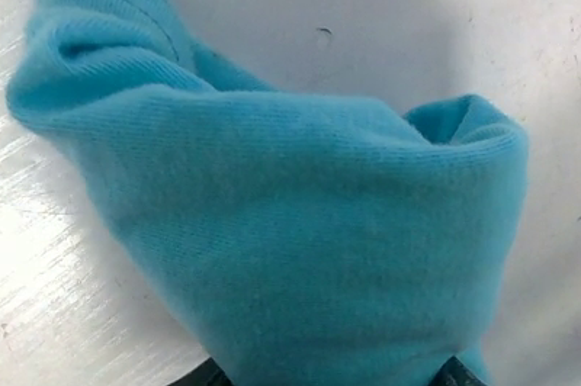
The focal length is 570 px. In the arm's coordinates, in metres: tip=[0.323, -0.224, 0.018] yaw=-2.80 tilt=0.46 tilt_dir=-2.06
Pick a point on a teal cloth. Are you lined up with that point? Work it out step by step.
Teal cloth: at (324, 235)
Where the gripper would land: (339, 346)
Error right in the image ≈ -0.012 m
Error up in the image ≈ 0.051 m
Image right, in the arm's axes = (cos(yaw), sin(yaw)) = (cos(-2.80), sin(-2.80)) = (-0.942, -0.335)
Image up, in the arm's axes = (-sin(yaw), cos(yaw)) = (0.335, -0.942)
Move = error right × image right + error up × image up = -0.012 × (-0.942, -0.335) + 0.051 × (0.335, -0.942) = (0.028, -0.044) m
Goal = tip + move = (0.323, -0.224) + (0.028, -0.044) = (0.351, -0.268) m
Length of the move = √(0.028² + (-0.044)²) = 0.052 m
Lined up (within 0.02 m)? 0.052 ≥ 0.02, so no
